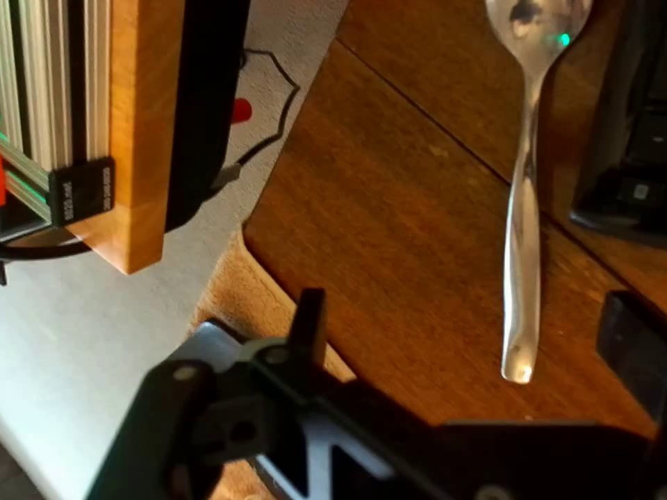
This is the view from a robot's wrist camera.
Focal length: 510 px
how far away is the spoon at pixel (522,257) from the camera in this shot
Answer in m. Approx. 0.220 m.
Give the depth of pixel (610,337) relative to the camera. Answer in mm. Approx. 148 mm.
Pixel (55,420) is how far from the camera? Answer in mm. Approx. 3139 mm.
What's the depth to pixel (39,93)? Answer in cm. Approx. 26.2 cm.
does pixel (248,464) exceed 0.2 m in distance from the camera Yes.
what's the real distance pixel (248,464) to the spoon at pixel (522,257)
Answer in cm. Approx. 30.2 cm.
